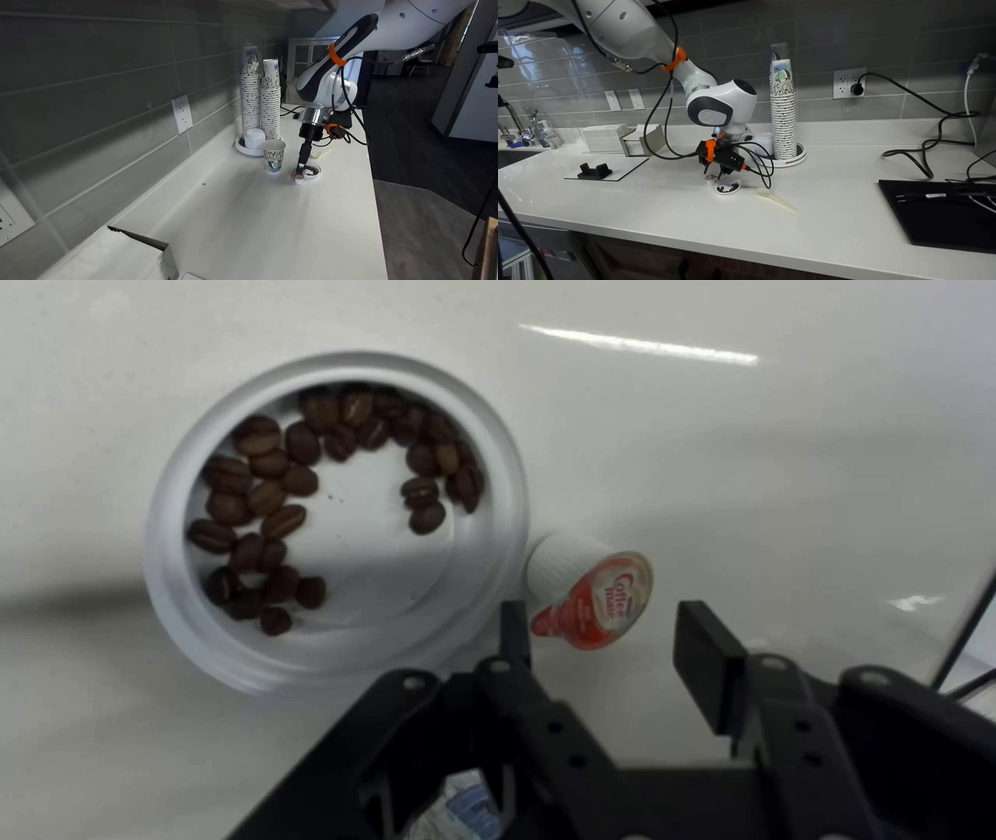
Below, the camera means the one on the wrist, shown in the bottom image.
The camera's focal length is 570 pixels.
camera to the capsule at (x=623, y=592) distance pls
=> About 17.7 centimetres
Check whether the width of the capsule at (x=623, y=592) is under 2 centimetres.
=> No
